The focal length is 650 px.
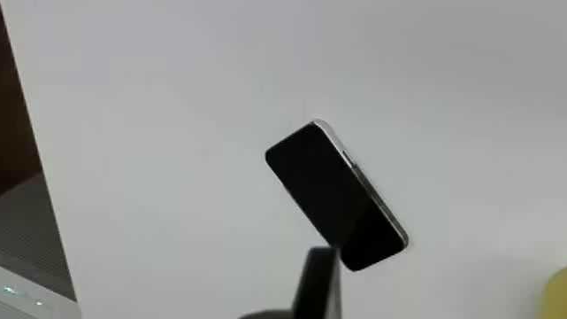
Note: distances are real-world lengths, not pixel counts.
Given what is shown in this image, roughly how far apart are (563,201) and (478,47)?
14.9 centimetres

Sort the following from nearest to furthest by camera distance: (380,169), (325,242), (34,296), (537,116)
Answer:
(537,116)
(380,169)
(325,242)
(34,296)

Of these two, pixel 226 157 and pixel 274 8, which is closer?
pixel 274 8

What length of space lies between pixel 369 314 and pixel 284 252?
0.108m

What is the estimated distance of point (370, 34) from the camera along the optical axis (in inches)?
20.87

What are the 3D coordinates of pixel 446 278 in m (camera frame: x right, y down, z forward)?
(0.155, 0.114, 0.601)

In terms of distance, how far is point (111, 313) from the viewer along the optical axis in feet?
2.736

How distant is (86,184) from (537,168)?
481 mm

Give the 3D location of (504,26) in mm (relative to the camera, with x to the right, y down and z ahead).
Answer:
(167, -102, 477)

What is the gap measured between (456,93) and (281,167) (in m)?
0.186

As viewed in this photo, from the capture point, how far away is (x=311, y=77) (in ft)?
1.874

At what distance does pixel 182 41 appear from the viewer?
61.3 centimetres

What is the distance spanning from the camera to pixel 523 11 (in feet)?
1.531

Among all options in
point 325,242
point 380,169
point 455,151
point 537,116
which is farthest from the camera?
point 325,242

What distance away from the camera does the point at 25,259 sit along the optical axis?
1.314 m

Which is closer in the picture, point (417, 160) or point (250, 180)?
point (417, 160)

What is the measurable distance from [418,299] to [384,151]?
0.162 meters

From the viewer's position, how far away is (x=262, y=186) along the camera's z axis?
0.649m

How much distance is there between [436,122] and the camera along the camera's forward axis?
53.6 centimetres

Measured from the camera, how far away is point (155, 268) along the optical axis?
2.509 ft

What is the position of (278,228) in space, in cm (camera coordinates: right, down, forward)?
(-0.5, 7.0, 66.4)

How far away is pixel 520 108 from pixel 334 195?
19.4 centimetres

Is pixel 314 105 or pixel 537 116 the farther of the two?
pixel 314 105
